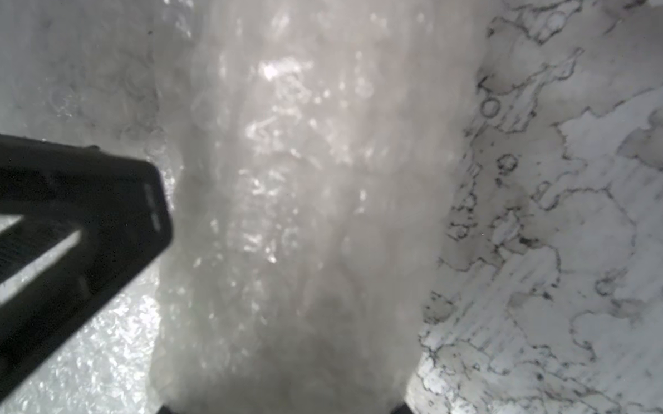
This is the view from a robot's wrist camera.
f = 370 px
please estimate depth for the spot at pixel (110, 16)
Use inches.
5.1 in.
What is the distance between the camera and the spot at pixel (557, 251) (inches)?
4.7 in.
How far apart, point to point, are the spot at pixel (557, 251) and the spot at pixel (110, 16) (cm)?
16.7 cm.
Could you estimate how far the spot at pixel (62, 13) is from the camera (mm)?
134 mm.
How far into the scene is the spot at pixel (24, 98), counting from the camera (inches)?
5.6 in.
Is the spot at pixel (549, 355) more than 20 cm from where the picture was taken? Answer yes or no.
No.
